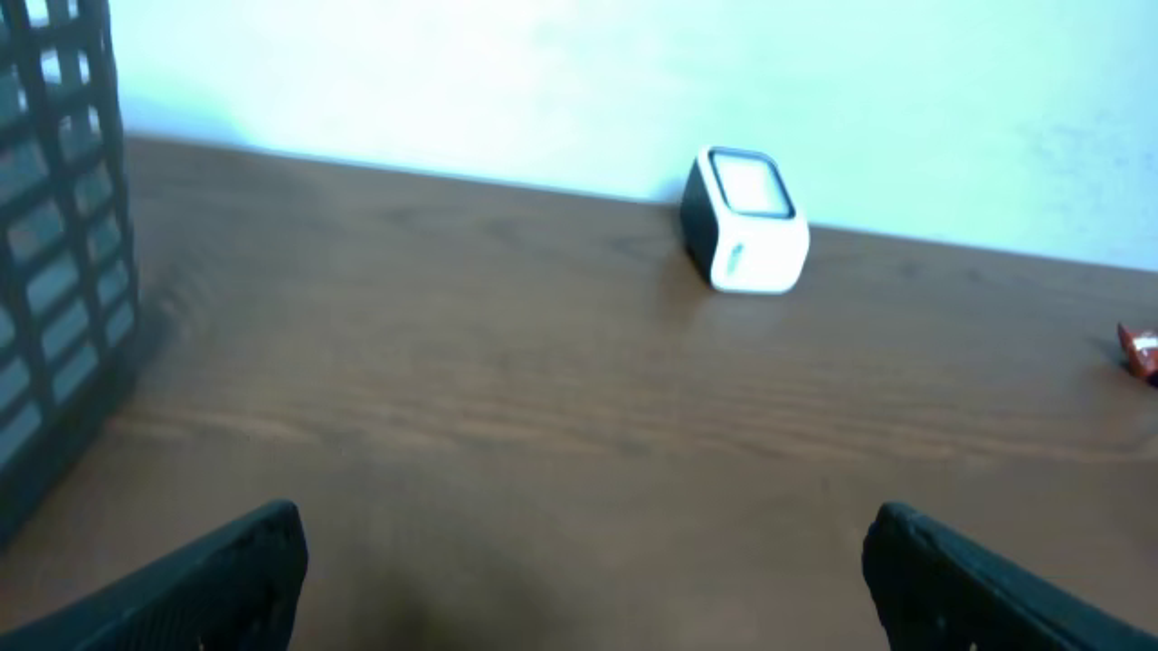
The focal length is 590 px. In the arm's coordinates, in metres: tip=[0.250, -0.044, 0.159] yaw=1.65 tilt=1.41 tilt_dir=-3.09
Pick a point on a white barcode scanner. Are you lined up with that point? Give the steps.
White barcode scanner: pixel (742, 217)
Where the gripper would land if it went straight down: below the picture
Gap right in the picture ≈ 0.153 m
Gap up in the picture ≈ 0.387 m
Picture right, in the arm's axes = (cos(yaw), sin(yaw)) = (cos(1.65), sin(1.65)) = (-0.079, 0.997)
Picture up, in the arm's axes = (-sin(yaw), cos(yaw)) = (-0.997, -0.079)
Move = gap right × picture right + gap up × picture up = 0.153 × (-0.079, 0.997) + 0.387 × (-0.997, -0.079) = (-0.398, 0.122) m
Target = tip + move = (0.250, -0.044) + (-0.398, 0.122) = (-0.148, 0.078) m
Distance to move = √((-0.398)² + 0.122²) = 0.416 m
Lined up (within 0.02 m)? 0.416 ≥ 0.02, so no
